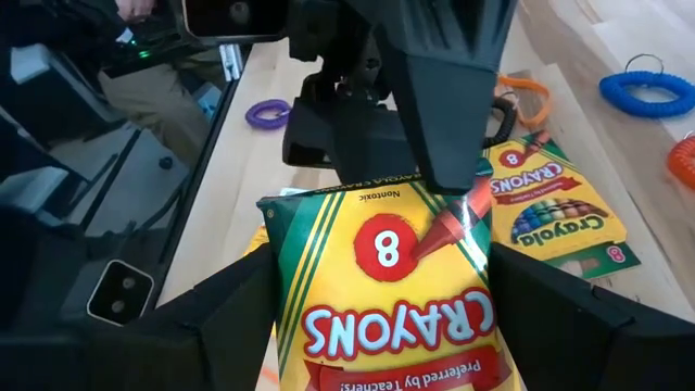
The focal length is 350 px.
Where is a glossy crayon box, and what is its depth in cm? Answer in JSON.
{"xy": [556, 222], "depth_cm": 22.3}
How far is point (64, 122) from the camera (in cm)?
217.8
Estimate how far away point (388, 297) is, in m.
0.089
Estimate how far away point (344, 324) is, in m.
0.088
